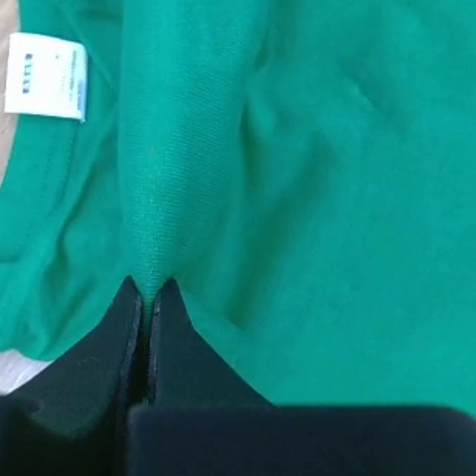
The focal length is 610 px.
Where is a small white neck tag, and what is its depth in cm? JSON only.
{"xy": [47, 68], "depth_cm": 23.5}
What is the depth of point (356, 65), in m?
0.227
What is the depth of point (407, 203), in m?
0.223
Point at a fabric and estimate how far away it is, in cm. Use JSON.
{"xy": [312, 22], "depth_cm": 22.8}
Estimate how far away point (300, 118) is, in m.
0.226
